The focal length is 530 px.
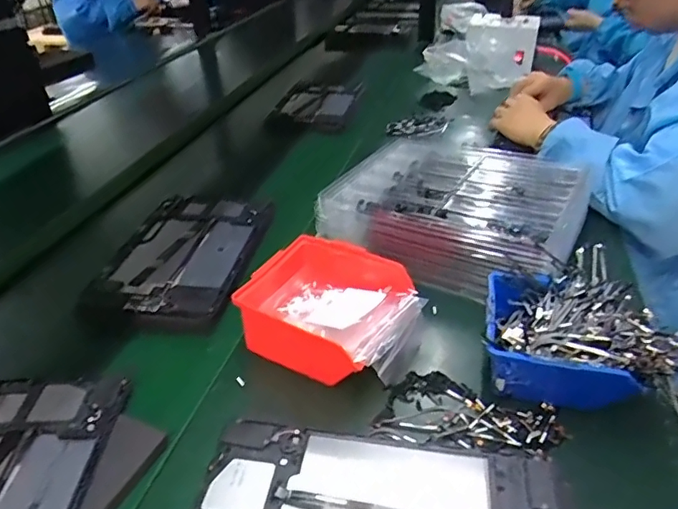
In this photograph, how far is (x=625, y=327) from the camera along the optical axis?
44.6 cm

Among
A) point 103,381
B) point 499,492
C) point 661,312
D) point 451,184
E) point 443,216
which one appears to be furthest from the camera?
point 661,312

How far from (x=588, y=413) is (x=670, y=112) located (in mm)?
408

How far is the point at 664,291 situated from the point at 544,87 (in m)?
0.37

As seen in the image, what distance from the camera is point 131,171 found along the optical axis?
884 millimetres

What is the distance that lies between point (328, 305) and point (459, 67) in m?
0.70

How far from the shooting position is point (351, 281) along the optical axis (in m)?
0.54

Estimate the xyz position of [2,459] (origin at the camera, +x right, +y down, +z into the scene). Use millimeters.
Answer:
(-258, 158, 404)

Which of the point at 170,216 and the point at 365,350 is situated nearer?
the point at 365,350

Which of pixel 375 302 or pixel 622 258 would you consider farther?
pixel 622 258

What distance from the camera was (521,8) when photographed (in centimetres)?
127.8

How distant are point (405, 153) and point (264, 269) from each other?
30.4 cm

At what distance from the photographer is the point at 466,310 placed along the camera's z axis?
21.75 inches

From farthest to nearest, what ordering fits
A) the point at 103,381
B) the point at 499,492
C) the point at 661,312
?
the point at 661,312 → the point at 103,381 → the point at 499,492

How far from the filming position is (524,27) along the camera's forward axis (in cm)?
100.5

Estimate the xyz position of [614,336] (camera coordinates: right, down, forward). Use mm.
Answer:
(232, 69, 443)

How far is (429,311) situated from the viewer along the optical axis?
547mm

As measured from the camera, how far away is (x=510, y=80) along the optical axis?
0.99 m

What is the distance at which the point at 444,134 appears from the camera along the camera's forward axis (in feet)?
2.93

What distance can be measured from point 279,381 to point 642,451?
0.984 ft

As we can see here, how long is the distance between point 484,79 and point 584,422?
74.6 cm

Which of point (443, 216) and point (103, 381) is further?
point (443, 216)

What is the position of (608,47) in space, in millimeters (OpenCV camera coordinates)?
(602, -463, 1177)
